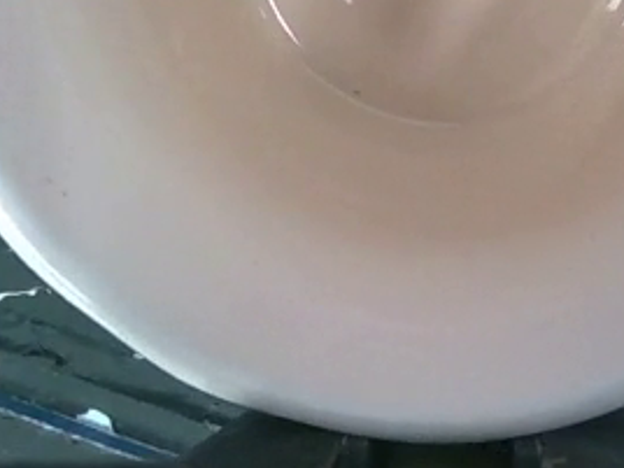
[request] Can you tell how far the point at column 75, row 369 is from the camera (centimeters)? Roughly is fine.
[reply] 20 cm
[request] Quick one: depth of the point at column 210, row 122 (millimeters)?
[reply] 114 mm
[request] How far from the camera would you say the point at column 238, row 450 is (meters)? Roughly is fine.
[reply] 0.09 m
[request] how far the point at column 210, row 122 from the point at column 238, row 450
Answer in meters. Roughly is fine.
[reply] 0.04 m
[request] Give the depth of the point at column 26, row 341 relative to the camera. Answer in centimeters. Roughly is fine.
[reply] 20 cm
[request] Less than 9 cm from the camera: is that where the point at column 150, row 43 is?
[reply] no
